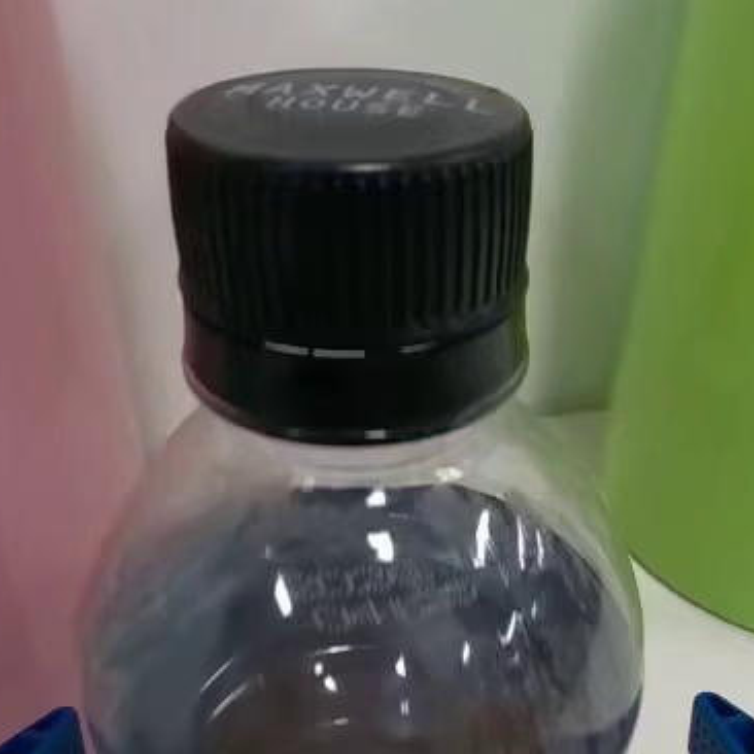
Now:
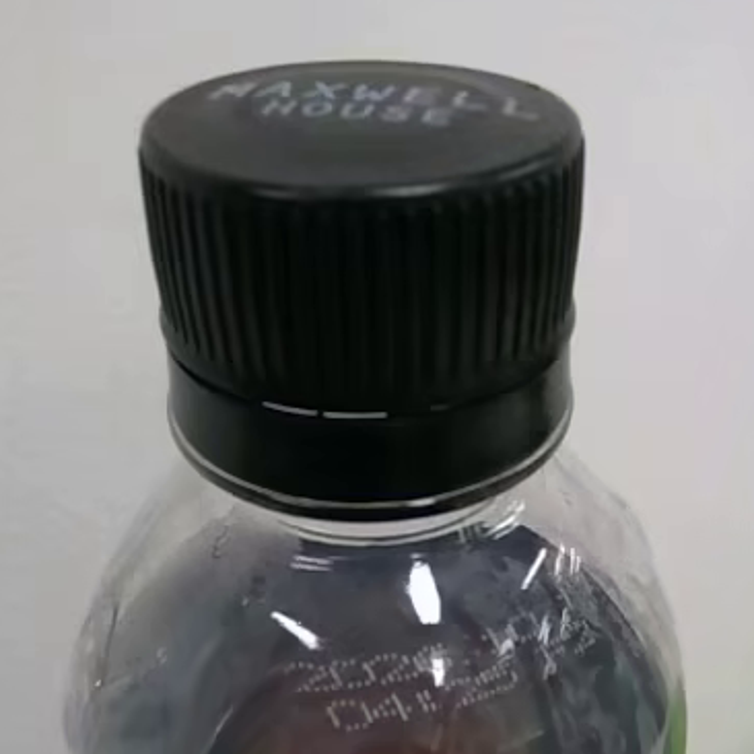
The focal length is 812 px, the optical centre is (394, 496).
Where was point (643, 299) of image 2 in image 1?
out of view
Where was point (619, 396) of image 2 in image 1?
out of view
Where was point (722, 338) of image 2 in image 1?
out of view
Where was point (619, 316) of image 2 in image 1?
out of view
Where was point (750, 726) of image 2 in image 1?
out of view
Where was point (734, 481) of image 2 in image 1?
out of view
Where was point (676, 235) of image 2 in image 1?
out of view
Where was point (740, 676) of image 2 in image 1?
out of view
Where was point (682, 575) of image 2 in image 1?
out of view
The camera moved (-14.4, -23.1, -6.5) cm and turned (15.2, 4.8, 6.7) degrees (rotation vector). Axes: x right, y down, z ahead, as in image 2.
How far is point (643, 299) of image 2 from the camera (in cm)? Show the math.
Same point in image 1: out of view, so can't triangulate
Depth by eye ≈ 23.2 cm
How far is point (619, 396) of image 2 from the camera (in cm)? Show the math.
Same point in image 1: out of view, so can't triangulate
Depth by eye ≈ 24.1 cm
